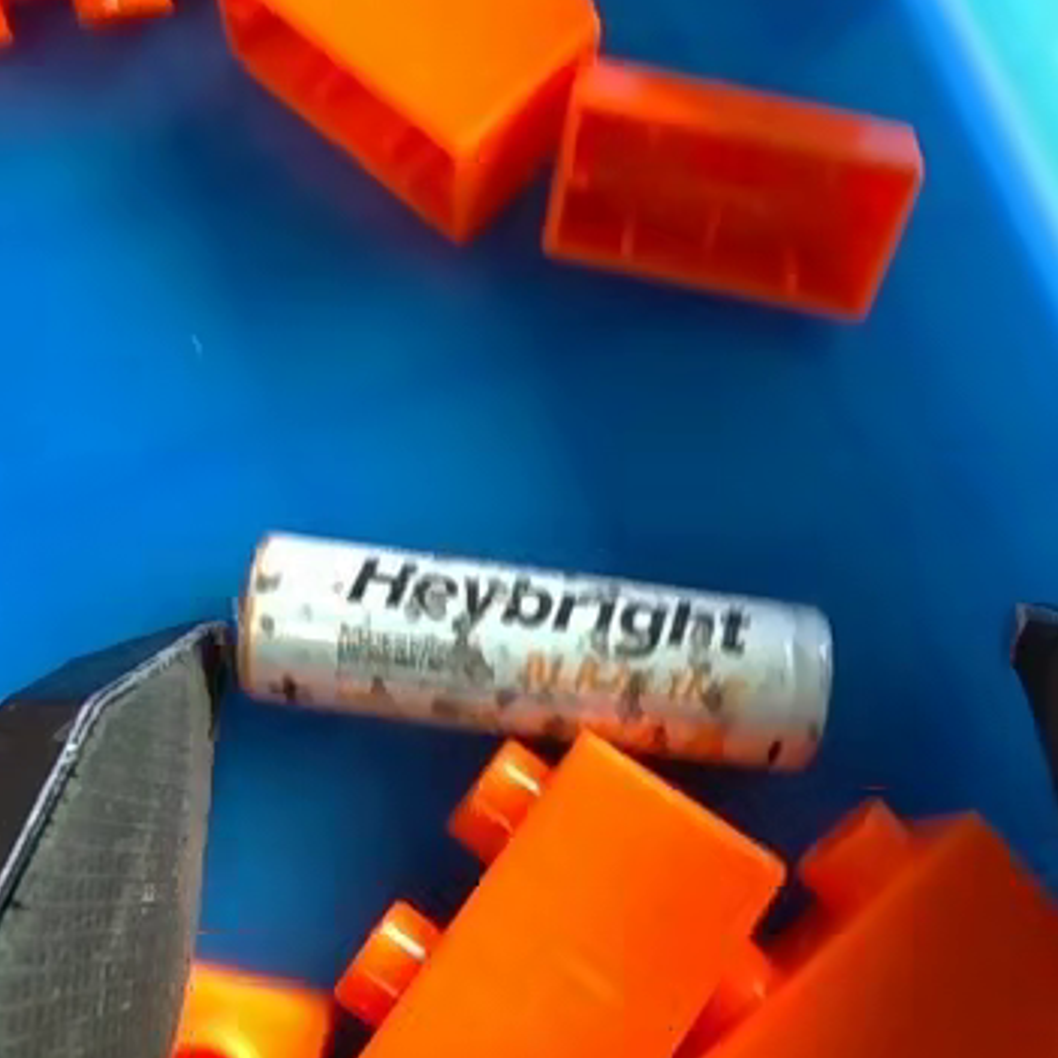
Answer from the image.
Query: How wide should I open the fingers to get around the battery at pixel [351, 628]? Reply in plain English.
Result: 1.4 centimetres
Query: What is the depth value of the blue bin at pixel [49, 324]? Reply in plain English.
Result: 11.6 centimetres.
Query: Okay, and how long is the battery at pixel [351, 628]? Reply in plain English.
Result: I'd put the battery at pixel [351, 628] at 5.0 centimetres.
